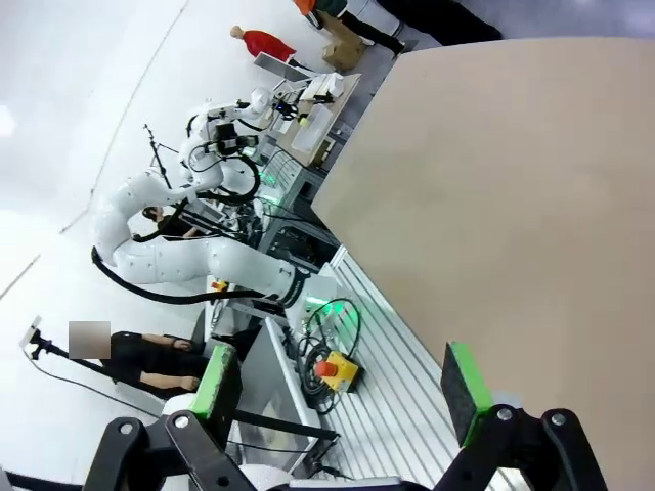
Depth-wise, how much farther is the surface at [216, 16] than the surface at [443, 179], in cm?
=> The surface at [216, 16] is farther by 290.0 cm.
Compare the depth of the surface at [372, 262] and the surface at [270, 451]. Which is farther?
=> The surface at [270, 451] is farther.
Let me know the depth of the surface at [529, 332]. Report lengths in cm.
=> I'd estimate 39.8 cm.
Find which of the surface at [323, 76] and the surface at [348, 294] lies farther from the camera.
=> The surface at [323, 76] is the farther one.
